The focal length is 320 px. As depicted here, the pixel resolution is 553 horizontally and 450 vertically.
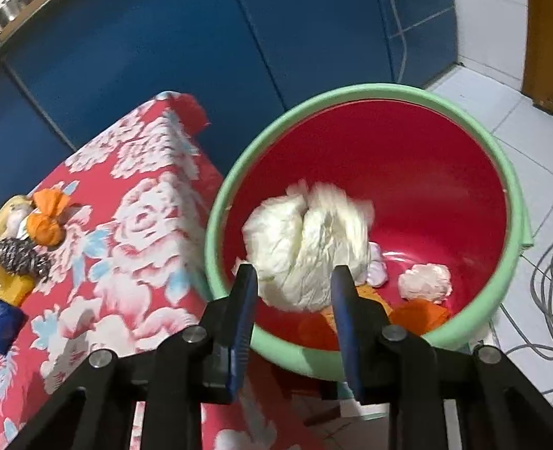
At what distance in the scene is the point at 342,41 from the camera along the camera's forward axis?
2.341ft

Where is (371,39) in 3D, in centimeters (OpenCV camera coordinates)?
(26.2, -51.4, 74.5)

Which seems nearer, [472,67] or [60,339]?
[60,339]

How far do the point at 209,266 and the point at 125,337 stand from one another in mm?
85

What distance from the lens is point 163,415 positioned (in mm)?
54

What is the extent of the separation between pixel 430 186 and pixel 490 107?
853 mm

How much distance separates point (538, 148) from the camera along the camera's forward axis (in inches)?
27.48

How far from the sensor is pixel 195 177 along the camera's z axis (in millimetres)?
348

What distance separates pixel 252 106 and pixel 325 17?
0.290 meters

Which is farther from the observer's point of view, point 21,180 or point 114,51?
point 21,180

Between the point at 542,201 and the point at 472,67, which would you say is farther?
the point at 472,67

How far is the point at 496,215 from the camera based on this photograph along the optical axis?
20.0 cm

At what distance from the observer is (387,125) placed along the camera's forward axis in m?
0.286

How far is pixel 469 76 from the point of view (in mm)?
957

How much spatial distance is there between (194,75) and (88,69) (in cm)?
22.9

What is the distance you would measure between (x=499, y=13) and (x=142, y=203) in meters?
1.162

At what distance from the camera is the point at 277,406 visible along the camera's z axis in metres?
0.232

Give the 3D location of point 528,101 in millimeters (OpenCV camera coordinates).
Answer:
(888, -412, 790)

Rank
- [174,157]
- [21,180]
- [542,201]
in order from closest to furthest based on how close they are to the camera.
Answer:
[174,157] → [21,180] → [542,201]

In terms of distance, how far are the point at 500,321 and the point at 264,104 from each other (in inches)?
29.62

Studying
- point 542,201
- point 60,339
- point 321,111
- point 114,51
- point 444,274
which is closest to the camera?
point 60,339

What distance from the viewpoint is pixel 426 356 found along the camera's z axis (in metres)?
0.067

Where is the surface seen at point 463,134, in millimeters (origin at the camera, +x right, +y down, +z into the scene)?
(156, -72, 223)
